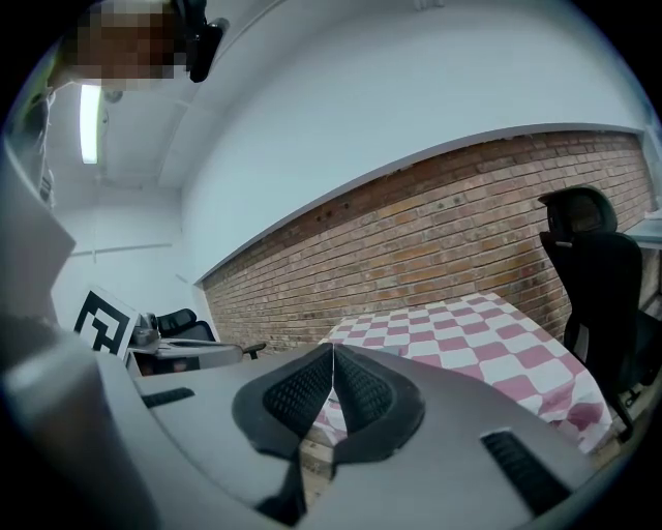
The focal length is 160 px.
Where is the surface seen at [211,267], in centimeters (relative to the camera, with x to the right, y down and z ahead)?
(-130.0, 2.5, 144.4)

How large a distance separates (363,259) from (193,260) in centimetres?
224.7

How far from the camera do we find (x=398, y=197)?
0.71 meters

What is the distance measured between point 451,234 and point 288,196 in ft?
2.89

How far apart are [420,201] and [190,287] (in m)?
2.92

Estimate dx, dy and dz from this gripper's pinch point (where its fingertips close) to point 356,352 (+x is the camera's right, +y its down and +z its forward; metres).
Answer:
(0.022, 0.003, -0.015)

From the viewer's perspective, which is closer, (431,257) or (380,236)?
(431,257)

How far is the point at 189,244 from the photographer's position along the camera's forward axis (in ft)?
5.81

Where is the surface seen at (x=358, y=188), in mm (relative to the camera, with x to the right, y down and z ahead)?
(140, -414, 794)

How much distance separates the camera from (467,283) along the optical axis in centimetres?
60.1

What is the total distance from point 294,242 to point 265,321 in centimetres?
78.7

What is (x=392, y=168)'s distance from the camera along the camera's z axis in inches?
24.70

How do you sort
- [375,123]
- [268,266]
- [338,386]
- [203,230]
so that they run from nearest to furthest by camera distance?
[338,386] < [375,123] < [268,266] < [203,230]

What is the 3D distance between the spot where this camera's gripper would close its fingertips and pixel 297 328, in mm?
1131

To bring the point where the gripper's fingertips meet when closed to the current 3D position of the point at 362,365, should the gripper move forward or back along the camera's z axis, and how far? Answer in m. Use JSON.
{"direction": "back", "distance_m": 0.031}

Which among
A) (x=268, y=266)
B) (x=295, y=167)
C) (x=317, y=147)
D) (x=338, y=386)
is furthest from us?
(x=268, y=266)

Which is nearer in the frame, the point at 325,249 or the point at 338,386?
the point at 338,386

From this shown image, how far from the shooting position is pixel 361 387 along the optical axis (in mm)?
72

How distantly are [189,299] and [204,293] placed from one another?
242 millimetres

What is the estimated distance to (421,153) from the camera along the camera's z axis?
0.54 m

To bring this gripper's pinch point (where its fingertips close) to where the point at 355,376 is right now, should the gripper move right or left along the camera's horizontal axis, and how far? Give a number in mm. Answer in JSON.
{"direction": "right", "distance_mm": 20}

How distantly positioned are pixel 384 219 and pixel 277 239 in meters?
0.75

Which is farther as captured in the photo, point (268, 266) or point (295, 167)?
point (268, 266)

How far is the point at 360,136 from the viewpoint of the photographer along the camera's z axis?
2.035ft

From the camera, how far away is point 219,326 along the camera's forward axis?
6.177 feet

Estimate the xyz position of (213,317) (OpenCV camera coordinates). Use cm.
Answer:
(-177.7, 77.8, 195.4)

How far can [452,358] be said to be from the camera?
311mm
